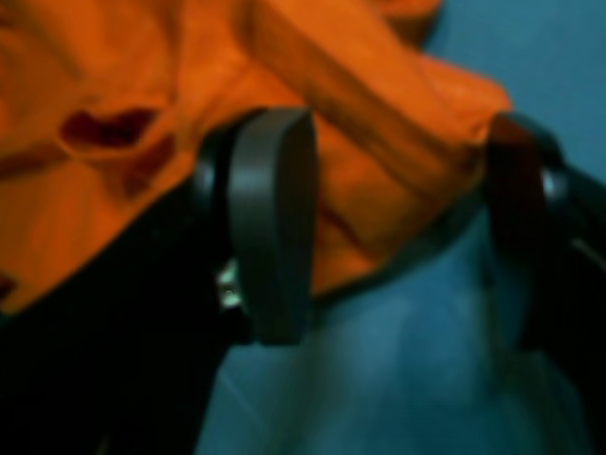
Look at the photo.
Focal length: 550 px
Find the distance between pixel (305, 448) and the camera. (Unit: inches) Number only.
6.9
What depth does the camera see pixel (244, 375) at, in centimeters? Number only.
19.4
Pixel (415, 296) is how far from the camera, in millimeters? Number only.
140
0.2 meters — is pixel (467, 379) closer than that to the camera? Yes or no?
yes
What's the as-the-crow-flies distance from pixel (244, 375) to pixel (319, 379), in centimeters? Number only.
3.2
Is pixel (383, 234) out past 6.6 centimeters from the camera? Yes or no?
yes
